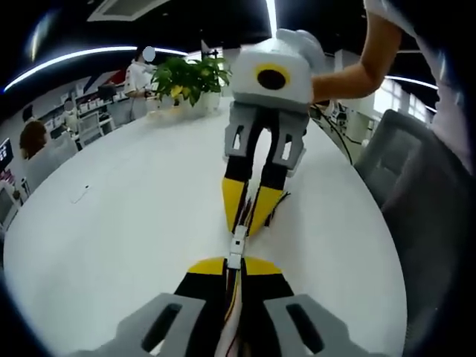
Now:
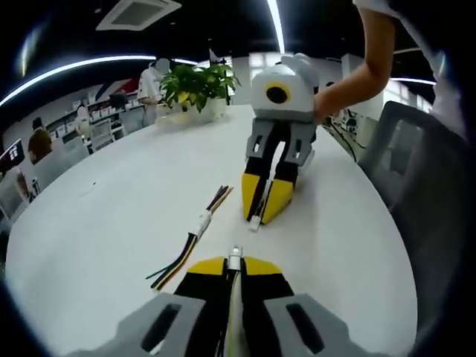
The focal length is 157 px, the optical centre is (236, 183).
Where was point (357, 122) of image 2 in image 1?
[347, 116]
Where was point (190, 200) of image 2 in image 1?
[194, 205]
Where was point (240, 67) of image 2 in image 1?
[232, 59]
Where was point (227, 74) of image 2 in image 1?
[221, 67]
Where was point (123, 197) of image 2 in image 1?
[120, 202]
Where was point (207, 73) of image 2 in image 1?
[201, 66]
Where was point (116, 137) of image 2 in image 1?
[104, 131]
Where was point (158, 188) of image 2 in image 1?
[158, 192]
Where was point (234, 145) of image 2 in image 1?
hidden
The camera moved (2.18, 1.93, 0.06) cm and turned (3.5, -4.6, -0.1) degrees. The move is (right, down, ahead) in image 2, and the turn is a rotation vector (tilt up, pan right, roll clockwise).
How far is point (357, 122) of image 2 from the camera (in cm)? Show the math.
In image 1: (347, 116)
Lens distortion: too large to triangulate
Depth ≈ 275.0 cm
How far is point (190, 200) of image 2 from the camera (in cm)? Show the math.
In image 1: (194, 205)
Lens distortion: small
Without the rotation = (194, 205) rotated by (-3.5, 4.6, 0.1) degrees = (207, 214)
Shift in x = 207 − 190 = 17 px
Pixels from centre = 207 − 236 = -29 px
Depth = (focal length × move right − pixels from centre × move ahead) ÷ shift = (157 × 2.18 − (-29) × 0.06) ÷ 17 = (342.26 − (-1.74)) ÷ 17 = 344 ÷ 17 = 20.2 cm
